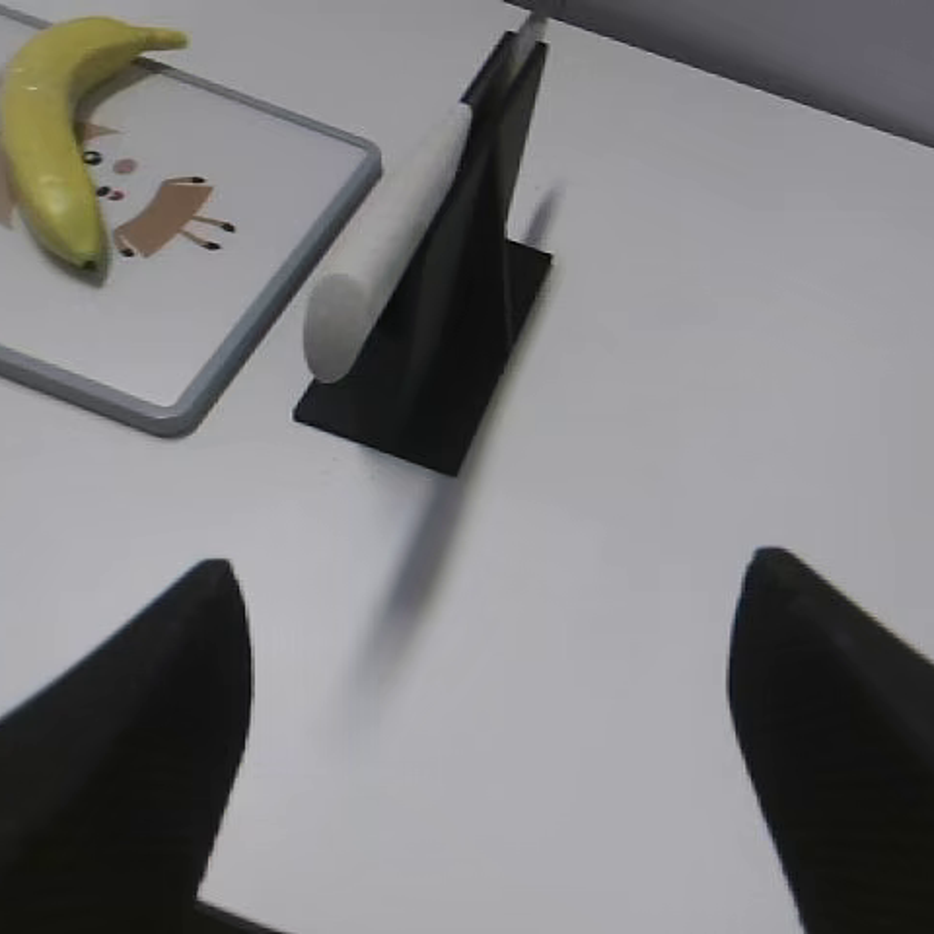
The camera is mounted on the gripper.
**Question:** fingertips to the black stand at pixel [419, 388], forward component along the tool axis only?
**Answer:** 11.3 inches

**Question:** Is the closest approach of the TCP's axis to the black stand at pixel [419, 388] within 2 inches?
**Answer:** nope

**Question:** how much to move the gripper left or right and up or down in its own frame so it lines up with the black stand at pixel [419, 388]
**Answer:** 1.1 inches left, 3.2 inches down

